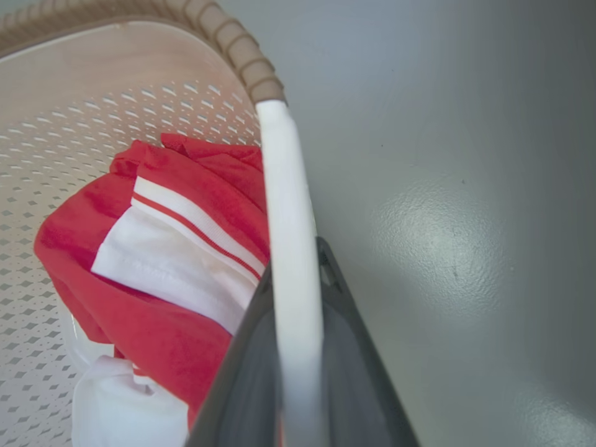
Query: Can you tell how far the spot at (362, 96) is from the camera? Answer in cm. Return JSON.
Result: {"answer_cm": 23.3}
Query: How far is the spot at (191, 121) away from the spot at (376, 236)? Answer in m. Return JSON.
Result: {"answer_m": 0.151}
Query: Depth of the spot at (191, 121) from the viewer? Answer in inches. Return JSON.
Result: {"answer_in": 7.4}
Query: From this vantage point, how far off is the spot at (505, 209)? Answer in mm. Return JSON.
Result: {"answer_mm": 207}
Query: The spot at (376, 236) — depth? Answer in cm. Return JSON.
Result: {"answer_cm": 22.9}
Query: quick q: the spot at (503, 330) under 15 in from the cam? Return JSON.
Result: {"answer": true}
